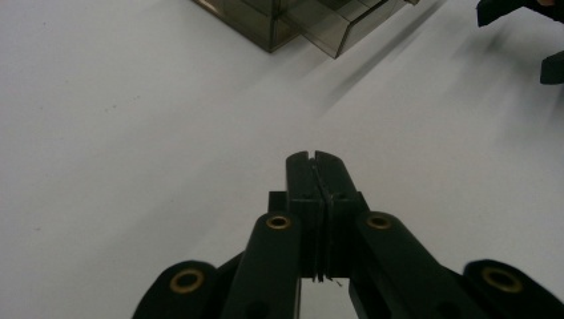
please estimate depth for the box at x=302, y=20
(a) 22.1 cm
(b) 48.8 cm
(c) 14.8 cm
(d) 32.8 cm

a

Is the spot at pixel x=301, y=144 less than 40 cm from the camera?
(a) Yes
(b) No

a

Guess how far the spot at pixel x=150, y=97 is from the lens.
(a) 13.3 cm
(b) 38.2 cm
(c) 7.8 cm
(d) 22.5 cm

d

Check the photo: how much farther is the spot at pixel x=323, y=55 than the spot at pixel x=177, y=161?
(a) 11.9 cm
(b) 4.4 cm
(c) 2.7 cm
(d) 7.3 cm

d

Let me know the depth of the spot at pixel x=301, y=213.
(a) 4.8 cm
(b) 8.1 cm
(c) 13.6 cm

b

